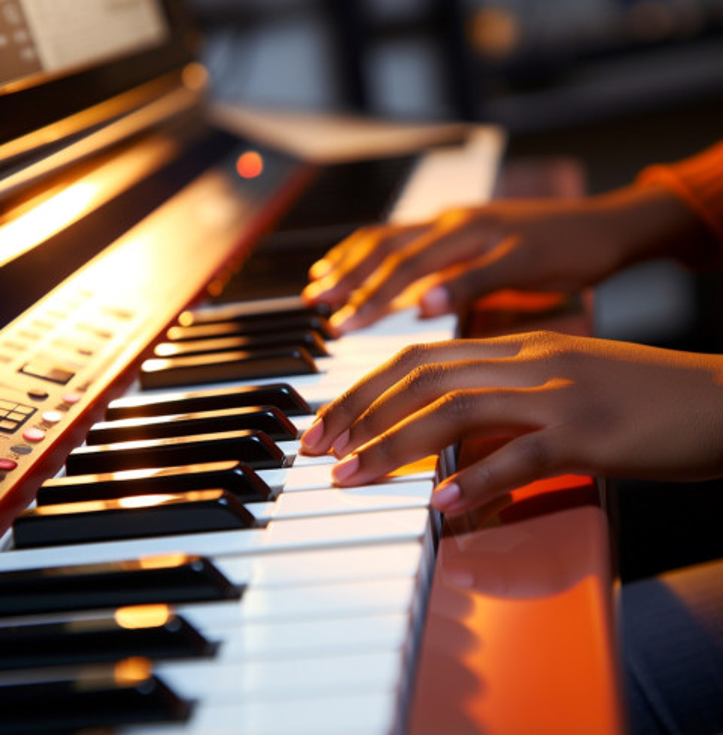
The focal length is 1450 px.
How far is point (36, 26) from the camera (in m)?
0.73
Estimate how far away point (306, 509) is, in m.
0.49
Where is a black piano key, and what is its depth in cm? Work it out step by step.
Pixel: (130, 517)
Edge pixels: (12, 529), (247, 511)
Apparent size = √((247 - 12)² + (529 - 511)²) = 236 px
Real size ≈ 8.0 cm
Depth = focal length × real size / apparent size = 1450 × 8.0 / 236 = 49.2 cm
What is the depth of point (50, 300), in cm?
62.4
